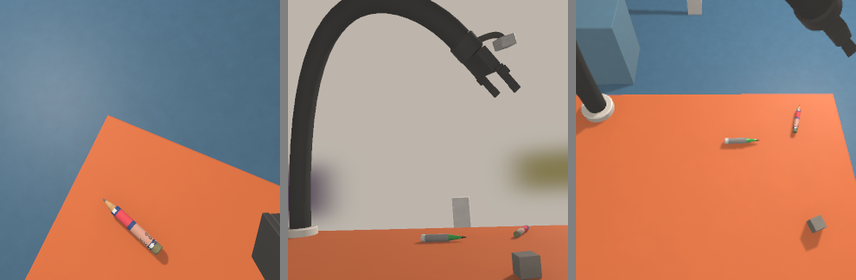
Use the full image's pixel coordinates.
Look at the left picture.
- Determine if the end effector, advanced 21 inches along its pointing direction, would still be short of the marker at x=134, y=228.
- No.
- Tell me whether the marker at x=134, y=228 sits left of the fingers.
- No.
